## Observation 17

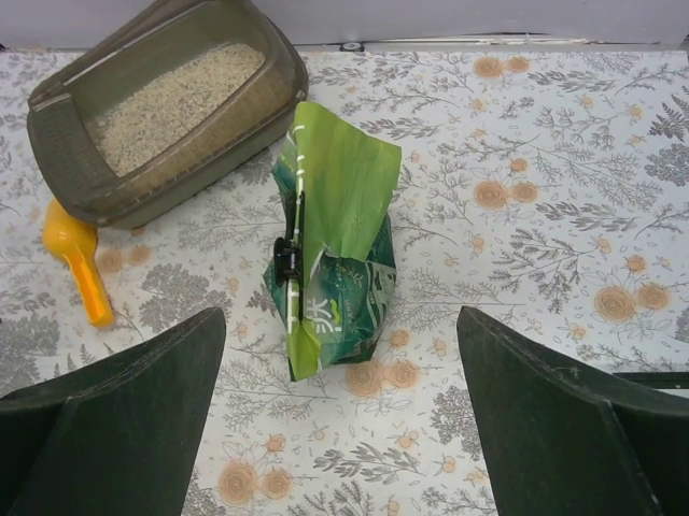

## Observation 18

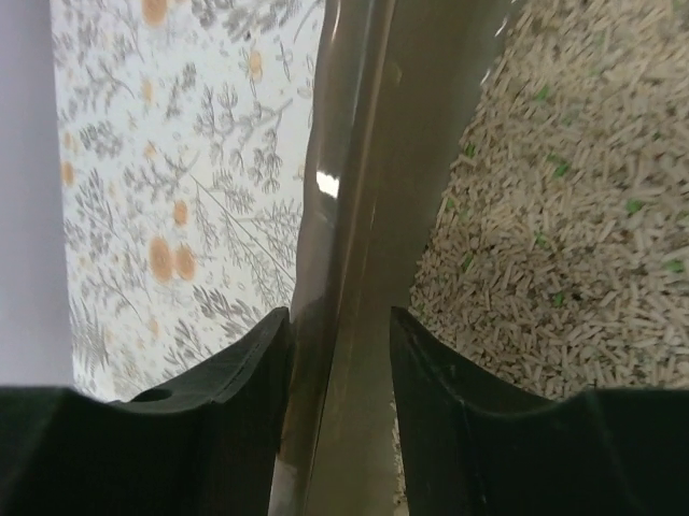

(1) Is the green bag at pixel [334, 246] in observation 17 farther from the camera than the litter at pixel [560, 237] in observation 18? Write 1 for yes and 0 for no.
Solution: 1
